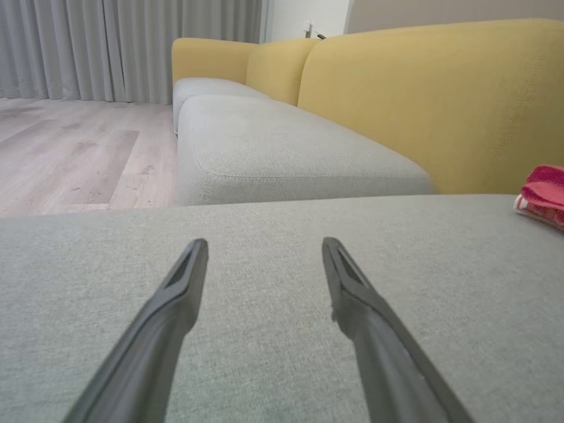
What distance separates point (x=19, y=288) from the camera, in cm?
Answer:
15.9
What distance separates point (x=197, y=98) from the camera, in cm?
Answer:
124.7
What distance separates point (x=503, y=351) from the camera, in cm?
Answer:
16.1
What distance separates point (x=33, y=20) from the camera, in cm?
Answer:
247.5
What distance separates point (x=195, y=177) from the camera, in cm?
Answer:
53.8
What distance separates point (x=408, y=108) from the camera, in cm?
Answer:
80.9
